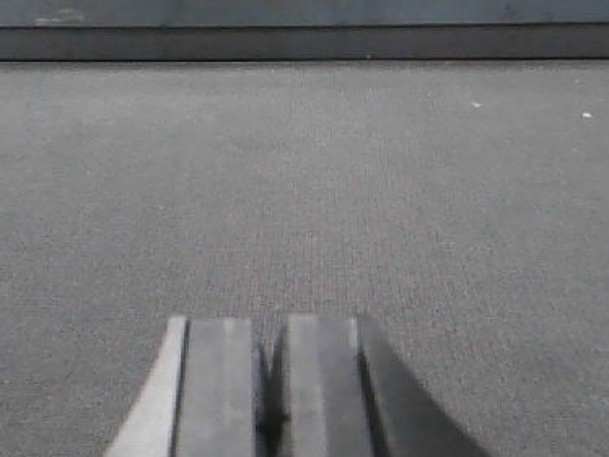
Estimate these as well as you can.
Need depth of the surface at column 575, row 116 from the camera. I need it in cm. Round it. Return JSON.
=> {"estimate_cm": 71}
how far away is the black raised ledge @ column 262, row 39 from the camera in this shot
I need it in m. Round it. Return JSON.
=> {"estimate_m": 0.88}
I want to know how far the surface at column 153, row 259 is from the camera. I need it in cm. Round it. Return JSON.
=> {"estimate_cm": 47}
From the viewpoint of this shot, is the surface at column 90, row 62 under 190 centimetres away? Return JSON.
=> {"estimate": true}
